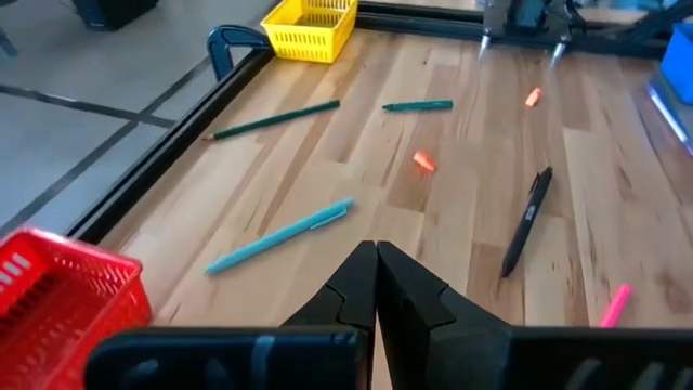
> in the cam frame, jaws up or down toward the red slotted plastic bin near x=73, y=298
Shift down, then it points at the red slotted plastic bin.
> Left or right: which way must the jaws travel to line up with the blue pen near x=332, y=212?
I'm going with left.
> Would you say the pink pen near x=624, y=296 is less than 14 centimetres from the gripper's fingertips? Answer yes or no.
No.
